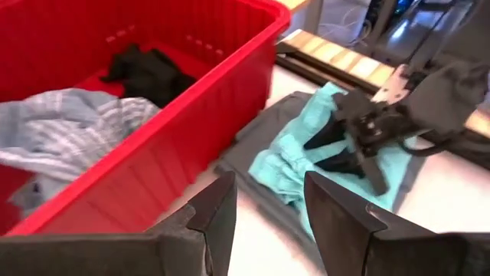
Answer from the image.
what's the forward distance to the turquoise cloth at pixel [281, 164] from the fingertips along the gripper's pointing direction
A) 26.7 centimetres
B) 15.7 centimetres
A) 26.7 centimetres
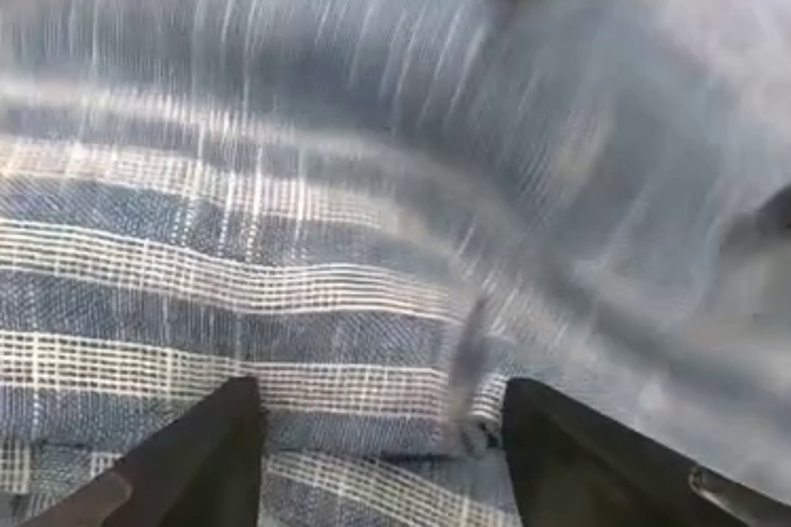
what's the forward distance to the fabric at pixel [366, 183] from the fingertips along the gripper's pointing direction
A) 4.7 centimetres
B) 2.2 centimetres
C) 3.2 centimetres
A) 4.7 centimetres
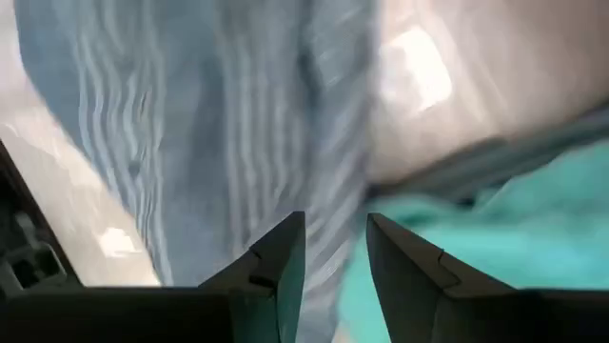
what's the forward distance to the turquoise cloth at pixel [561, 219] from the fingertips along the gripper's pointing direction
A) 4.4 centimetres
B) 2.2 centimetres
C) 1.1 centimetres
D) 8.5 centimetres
D) 8.5 centimetres
